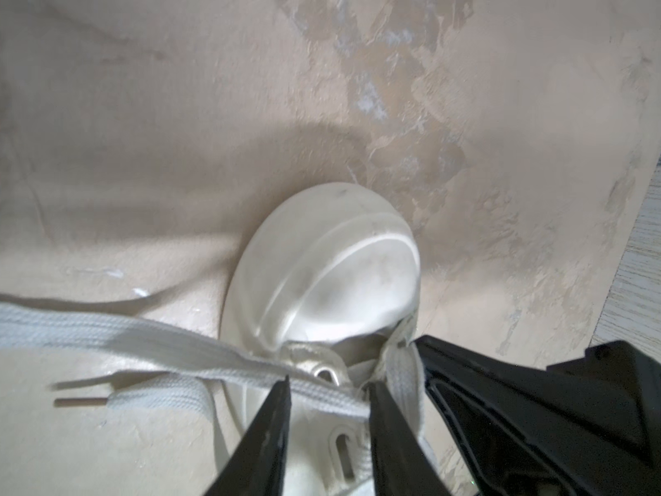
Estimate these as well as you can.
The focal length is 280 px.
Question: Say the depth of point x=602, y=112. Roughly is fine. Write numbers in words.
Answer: two hundred seventy-nine millimetres

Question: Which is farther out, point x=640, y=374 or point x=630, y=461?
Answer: point x=640, y=374

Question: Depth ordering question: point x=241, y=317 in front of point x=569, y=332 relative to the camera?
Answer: yes

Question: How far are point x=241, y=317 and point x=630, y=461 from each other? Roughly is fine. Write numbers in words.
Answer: one hundred forty-five millimetres

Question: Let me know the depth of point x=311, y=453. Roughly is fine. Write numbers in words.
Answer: one hundred twenty-one millimetres

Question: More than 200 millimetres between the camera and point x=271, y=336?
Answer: no

